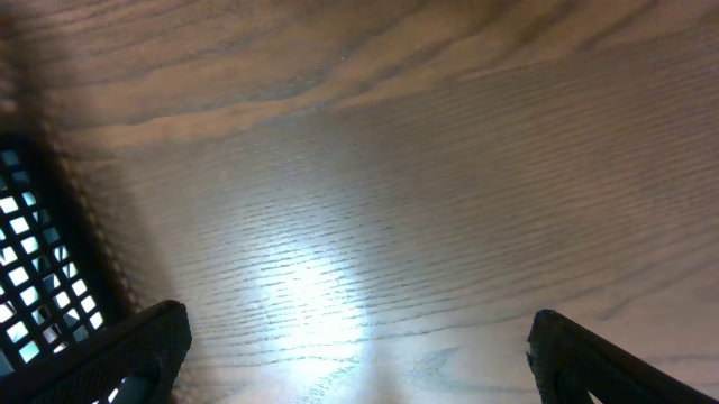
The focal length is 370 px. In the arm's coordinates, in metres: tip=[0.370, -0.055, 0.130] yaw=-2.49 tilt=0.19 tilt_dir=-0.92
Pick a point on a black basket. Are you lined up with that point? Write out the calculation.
Black basket: at (34, 247)
Spot straight below the gripper: (357, 201)
Offset right in the picture: about -0.190 m
Offset up in the picture: about -0.022 m
Picture right, in the arm's axes = (cos(yaw), sin(yaw)) = (cos(-2.49), sin(-2.49)) = (-0.795, -0.606)
Picture up, in the arm's axes = (-sin(yaw), cos(yaw)) = (0.606, -0.795)
Move = offset right * picture right + offset up * picture up = -0.190 * (-0.795, -0.606) + (-0.022) * (0.606, -0.795) = (0.138, 0.133) m
Goal = tip + move = (0.370, -0.055) + (0.138, 0.133) = (0.508, 0.078) m
Distance to move = sqrt(0.138^2 + 0.133^2) = 0.192 m
Lined up (within 0.02 m)? 0.192 >= 0.02, so no
